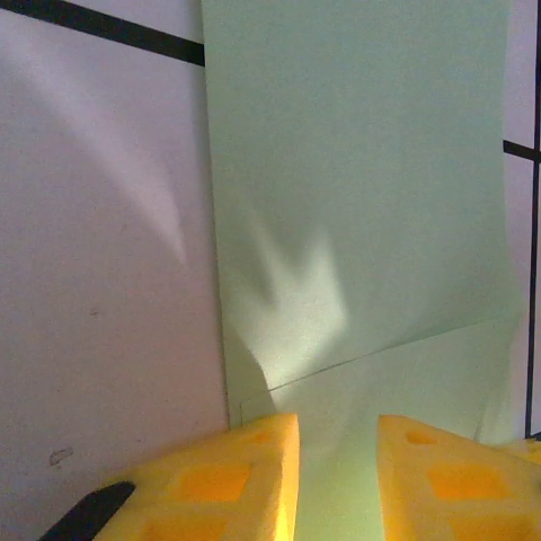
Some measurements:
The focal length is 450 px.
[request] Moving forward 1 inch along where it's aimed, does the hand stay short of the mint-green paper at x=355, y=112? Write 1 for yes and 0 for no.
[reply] 1
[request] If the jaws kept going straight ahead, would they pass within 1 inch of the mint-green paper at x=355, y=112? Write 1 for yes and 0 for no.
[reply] 0
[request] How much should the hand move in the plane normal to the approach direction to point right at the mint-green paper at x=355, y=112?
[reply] right: 0.4 cm, up: 6.0 cm
